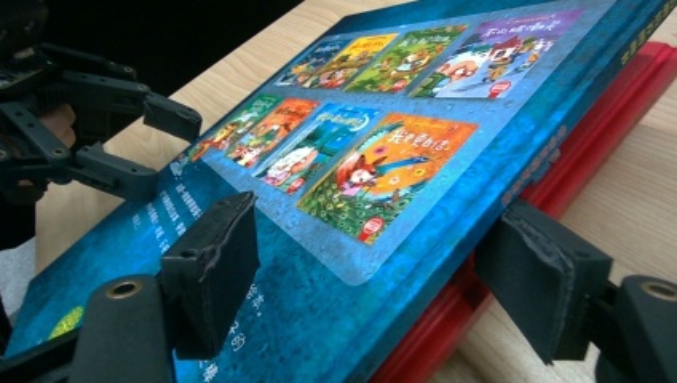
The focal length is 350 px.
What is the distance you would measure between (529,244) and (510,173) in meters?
0.02

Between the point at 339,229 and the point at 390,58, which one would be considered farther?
the point at 390,58

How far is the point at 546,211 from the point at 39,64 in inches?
11.00

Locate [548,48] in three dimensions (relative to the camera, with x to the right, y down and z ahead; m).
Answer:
(0.064, -0.043, 0.104)

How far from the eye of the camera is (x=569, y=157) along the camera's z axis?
0.10 meters

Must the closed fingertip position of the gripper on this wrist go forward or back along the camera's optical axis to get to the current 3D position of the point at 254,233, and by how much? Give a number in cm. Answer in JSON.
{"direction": "back", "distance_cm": 1.9}

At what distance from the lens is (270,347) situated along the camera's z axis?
0.08 meters

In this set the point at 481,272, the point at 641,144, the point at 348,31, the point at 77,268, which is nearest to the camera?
the point at 481,272

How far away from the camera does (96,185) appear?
0.19m

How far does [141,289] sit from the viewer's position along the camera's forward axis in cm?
6.2

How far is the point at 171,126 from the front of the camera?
0.813 feet

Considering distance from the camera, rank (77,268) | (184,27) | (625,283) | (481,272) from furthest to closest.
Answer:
(184,27), (77,268), (481,272), (625,283)

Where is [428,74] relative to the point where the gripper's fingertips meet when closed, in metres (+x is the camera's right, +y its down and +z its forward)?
(0.030, -0.057, 0.035)

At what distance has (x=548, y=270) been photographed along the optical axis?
67 millimetres

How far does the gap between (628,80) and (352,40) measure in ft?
0.50

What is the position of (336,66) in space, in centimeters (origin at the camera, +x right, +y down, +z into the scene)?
(-0.1, -7.5, 20.7)

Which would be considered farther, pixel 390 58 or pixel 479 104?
pixel 390 58

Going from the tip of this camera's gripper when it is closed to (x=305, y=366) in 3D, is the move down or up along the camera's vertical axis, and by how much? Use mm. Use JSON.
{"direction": "down", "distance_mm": 31}

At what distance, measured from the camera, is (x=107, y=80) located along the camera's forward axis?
23.5cm

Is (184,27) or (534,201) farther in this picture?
(184,27)

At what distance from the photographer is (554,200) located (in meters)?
0.10

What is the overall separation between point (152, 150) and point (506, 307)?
33.2 cm

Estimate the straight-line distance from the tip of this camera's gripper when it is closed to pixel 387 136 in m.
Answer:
0.03

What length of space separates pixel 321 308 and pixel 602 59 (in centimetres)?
9.5

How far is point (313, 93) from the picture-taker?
0.646 feet

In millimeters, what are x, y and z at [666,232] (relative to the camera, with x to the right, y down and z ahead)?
(132, 16, 138)

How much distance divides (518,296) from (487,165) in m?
0.03
